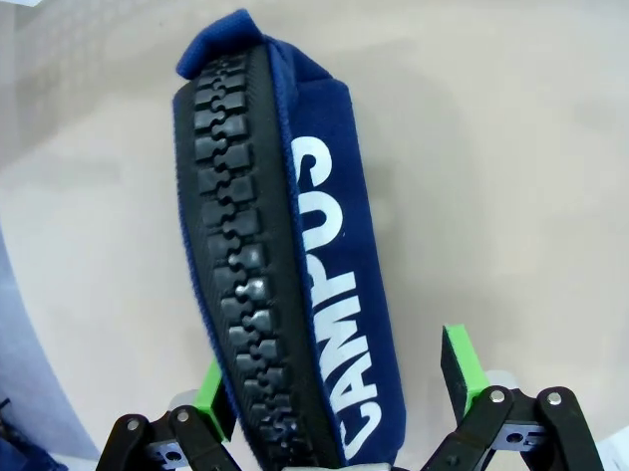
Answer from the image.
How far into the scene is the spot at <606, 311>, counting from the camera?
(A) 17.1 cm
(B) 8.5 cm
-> (A) 17.1 cm
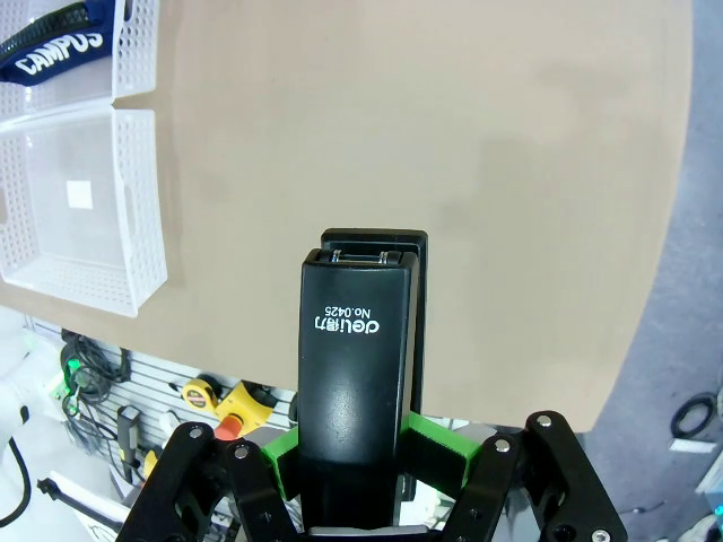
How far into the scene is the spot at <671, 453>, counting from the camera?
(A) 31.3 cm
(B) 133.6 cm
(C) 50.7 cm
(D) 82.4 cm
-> (B) 133.6 cm
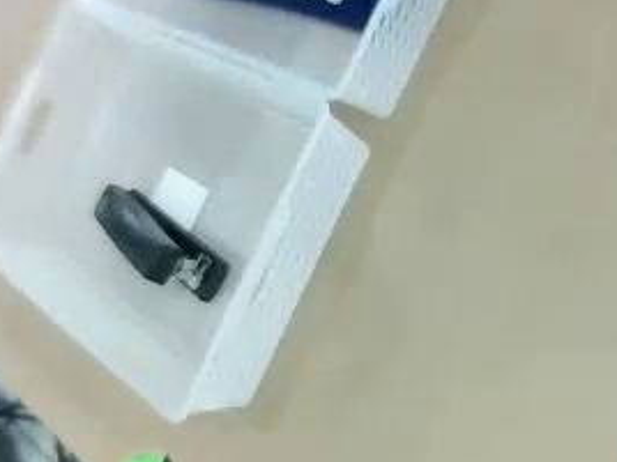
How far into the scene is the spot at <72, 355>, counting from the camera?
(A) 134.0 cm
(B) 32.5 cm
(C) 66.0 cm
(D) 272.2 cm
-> (C) 66.0 cm
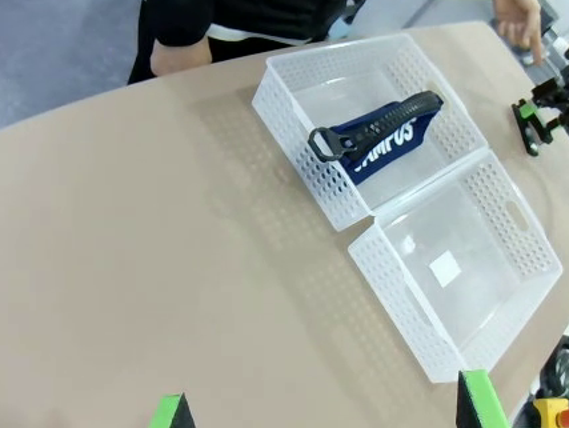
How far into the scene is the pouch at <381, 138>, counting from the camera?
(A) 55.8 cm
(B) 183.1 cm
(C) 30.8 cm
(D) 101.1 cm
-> (A) 55.8 cm
